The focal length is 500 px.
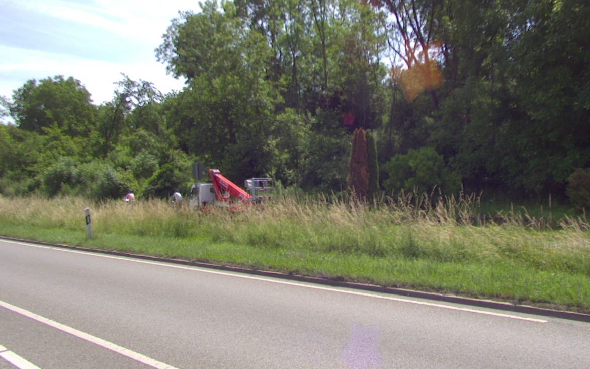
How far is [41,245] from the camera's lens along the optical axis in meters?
16.9

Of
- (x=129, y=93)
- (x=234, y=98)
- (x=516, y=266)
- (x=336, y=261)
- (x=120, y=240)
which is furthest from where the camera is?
(x=129, y=93)

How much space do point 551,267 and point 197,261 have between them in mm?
7011

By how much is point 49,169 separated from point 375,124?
115 ft

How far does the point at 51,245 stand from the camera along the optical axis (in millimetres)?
16508

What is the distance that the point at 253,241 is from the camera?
42.1 feet

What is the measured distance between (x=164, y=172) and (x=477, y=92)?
23.8 meters

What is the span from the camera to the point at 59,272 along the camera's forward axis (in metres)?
10.7

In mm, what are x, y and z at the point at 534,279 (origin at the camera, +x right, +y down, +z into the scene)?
(3547, 1358, 7169)

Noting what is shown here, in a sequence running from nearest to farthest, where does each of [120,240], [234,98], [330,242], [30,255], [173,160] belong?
1. [330,242]
2. [30,255]
3. [120,240]
4. [234,98]
5. [173,160]

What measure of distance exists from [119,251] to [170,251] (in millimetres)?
2191

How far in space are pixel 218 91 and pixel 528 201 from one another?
2332 centimetres

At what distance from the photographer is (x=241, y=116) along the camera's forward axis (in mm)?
42732

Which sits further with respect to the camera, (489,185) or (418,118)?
(418,118)

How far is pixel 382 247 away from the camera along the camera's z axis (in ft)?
33.0

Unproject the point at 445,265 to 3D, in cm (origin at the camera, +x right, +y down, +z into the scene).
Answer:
(256, 134, 836)

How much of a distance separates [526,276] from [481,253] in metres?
1.60

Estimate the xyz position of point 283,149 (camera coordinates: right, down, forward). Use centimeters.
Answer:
(-107, -338, 4973)

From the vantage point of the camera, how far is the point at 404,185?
83.5 ft

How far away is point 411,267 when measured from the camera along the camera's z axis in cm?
829

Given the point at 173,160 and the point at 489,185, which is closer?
the point at 489,185

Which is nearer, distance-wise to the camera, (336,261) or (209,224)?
(336,261)

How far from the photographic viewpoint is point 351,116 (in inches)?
2125
